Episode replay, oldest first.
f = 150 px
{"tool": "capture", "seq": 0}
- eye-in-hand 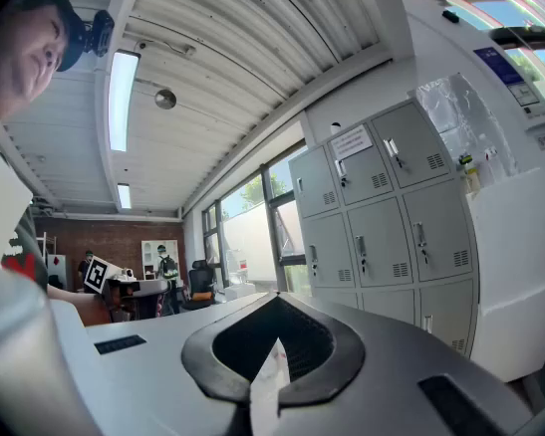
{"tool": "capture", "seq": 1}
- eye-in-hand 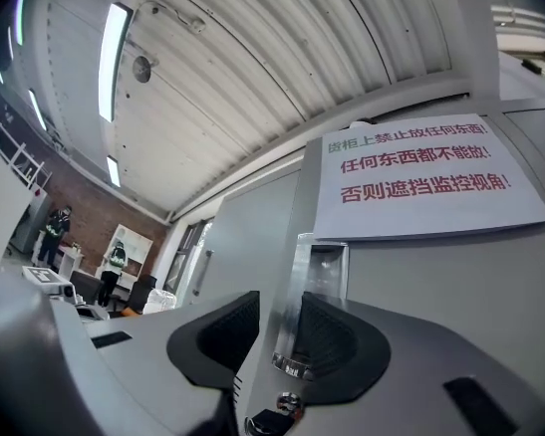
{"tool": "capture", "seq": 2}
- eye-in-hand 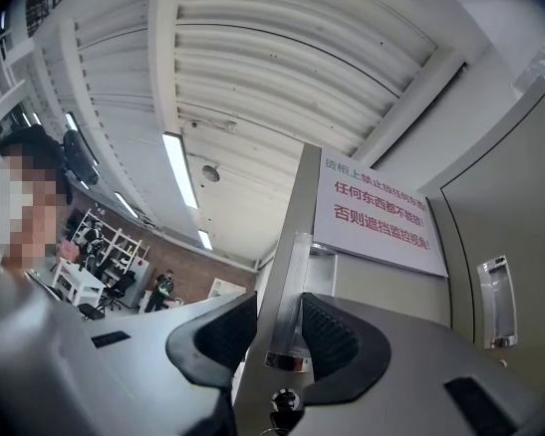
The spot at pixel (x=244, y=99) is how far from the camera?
1.07 metres
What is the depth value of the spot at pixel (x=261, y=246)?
3.72 metres
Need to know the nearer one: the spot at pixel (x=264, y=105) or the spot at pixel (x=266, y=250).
the spot at pixel (x=264, y=105)
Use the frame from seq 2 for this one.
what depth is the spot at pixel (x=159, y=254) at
4.28 metres
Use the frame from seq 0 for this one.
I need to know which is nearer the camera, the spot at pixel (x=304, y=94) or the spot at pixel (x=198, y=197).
the spot at pixel (x=304, y=94)
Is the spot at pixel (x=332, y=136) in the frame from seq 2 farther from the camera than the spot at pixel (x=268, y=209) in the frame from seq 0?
nope
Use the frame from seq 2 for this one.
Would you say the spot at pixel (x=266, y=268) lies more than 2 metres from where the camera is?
yep
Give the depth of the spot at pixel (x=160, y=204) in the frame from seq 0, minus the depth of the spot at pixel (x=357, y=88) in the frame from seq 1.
2.93 metres
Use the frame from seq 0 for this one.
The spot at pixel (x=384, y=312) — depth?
0.57 metres
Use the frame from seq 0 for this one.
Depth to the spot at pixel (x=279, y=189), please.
2.19 metres
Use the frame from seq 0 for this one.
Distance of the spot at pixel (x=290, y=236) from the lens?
1.98 metres
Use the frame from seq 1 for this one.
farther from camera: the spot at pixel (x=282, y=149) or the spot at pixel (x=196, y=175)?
the spot at pixel (x=196, y=175)
